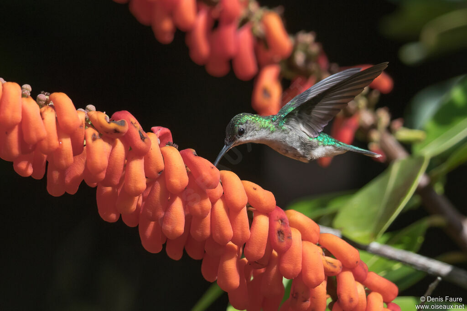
Input: How far from the camera would you say the hovering hummingbird at <305, 119> is in centimeters?
Output: 43.2 centimetres.
Input: the depth at the spot at <108, 149> in centimeters?
Output: 32.4 centimetres.
Input: Please report the distance between the lens and the orange tubular flower at <199, 38>. (Unit: centimeters)
Output: 47.4 centimetres.
Input: How far from the hovering hummingbird at <305, 119> is the orange tubular flower at <199, 38> in centimeters?
Output: 9.1 centimetres.
Input: Judging from the image, how far is the spot at <259, 52> from the green leaf at <380, 201> in centimeters?
Output: 12.8 centimetres.
Input: Camera-wise, the spot at <259, 52> or the spot at <214, 220>, which is closer?
Output: The spot at <214, 220>.
Input: Is the green leaf at <380, 201> further back in the scene than the spot at <29, 104>?
Output: Yes.
Input: Could you work out the distance between the spot at <108, 149> and the spot at <214, 220> in centimeters?
Output: 5.5 centimetres.
